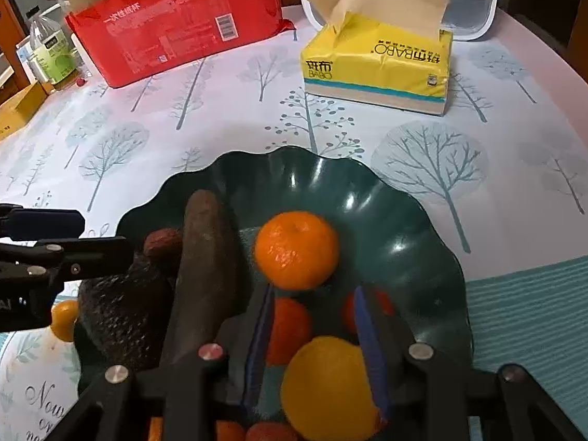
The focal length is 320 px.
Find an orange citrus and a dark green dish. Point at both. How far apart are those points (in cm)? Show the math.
Orange citrus: at (296, 246), depth: about 16.1 cm
Dark green dish: at (391, 248), depth: about 17.9 cm
Difference in the image plane: about 5.4 cm
Depth difference = 17.9 - 16.1 = 1.8 cm
Total distance = sqrt(difference in the image plane^2 + depth difference^2) = sqrt(5.4^2 + 1.8^2) = 5.7 cm
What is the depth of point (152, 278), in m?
0.15
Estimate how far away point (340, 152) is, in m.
0.25
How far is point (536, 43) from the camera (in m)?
0.34
